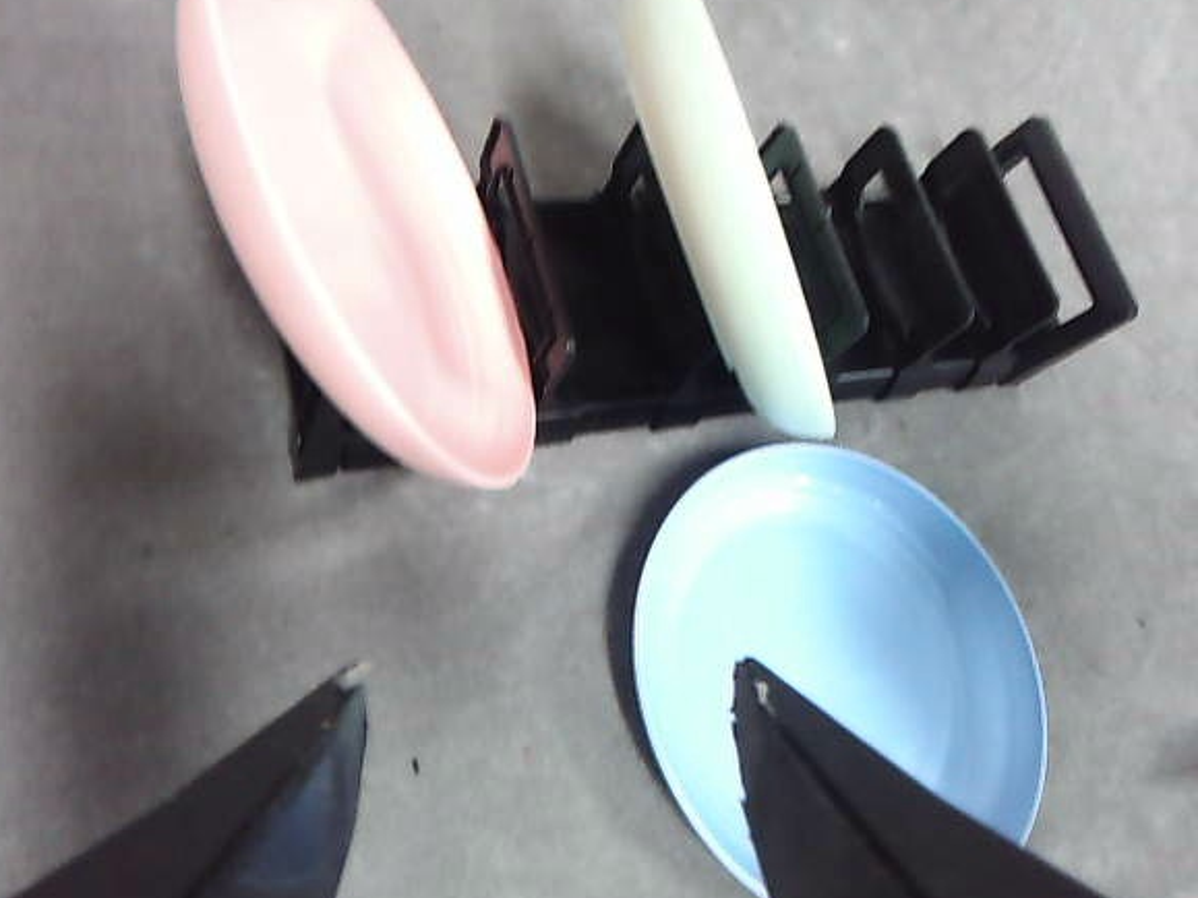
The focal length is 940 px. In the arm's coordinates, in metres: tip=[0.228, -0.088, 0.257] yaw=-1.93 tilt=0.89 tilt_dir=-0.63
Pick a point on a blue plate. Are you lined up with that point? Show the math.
Blue plate: at (805, 559)
Going straight down, the gripper lands at: (339, 860)
Offset right in the picture ≈ 0.197 m
Offset up in the picture ≈ 0.132 m
Picture right, in the arm's axes = (cos(yaw), sin(yaw)) = (cos(-1.93), sin(-1.93)) = (-0.352, -0.936)
Picture up, in the arm's axes = (-sin(yaw), cos(yaw)) = (0.936, -0.352)
Move = offset right × picture right + offset up × picture up = 0.197 × (-0.352, -0.936) + 0.132 × (0.936, -0.352) = (0.054, -0.231) m
Goal = tip + move = (0.228, -0.088) + (0.054, -0.231) = (0.282, -0.319) m
Distance to move = √(0.054² + (-0.231)²) = 0.237 m
Lined up (within 0.02 m)? 0.237 ≥ 0.02, so no
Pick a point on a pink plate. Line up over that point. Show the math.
Pink plate: at (332, 164)
Going straight down, the gripper lands at: (339, 860)
Offset right in the picture ≈ -0.036 m
Offset up in the picture ≈ 0.213 m
Picture right, in the arm's axes = (cos(yaw), sin(yaw)) = (cos(-1.93), sin(-1.93)) = (-0.352, -0.936)
Picture up, in the arm's axes = (-sin(yaw), cos(yaw)) = (0.936, -0.352)
Move = offset right × picture right + offset up × picture up = -0.036 × (-0.352, -0.936) + 0.213 × (0.936, -0.352) = (0.212, -0.041) m
Goal = tip + move = (0.228, -0.088) + (0.212, -0.041) = (0.440, -0.129) m
Distance to move = √(0.212² + (-0.041)²) = 0.216 m
Lined up before moving (within 0.02 m)? 0.216 ≥ 0.02, so no
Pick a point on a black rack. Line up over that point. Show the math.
Black rack: at (930, 290)
Going straight down, the gripper lands at: (339, 860)
Offset right in the picture ≈ 0.248 m
Offset up in the picture ≈ 0.255 m
Picture right, in the arm's axes = (cos(yaw), sin(yaw)) = (cos(-1.93), sin(-1.93)) = (-0.352, -0.936)
Picture up, in the arm's axes = (-sin(yaw), cos(yaw)) = (0.936, -0.352)
Move = offset right × picture right + offset up × picture up = 0.248 × (-0.352, -0.936) + 0.255 × (0.936, -0.352) = (0.151, -0.322) m
Goal = tip + move = (0.228, -0.088) + (0.151, -0.322) = (0.379, -0.410) m
Distance to move = √(0.151² + (-0.322)²) = 0.356 m
Lined up before moving (within 0.02 m)? 0.356 ≥ 0.02, so no
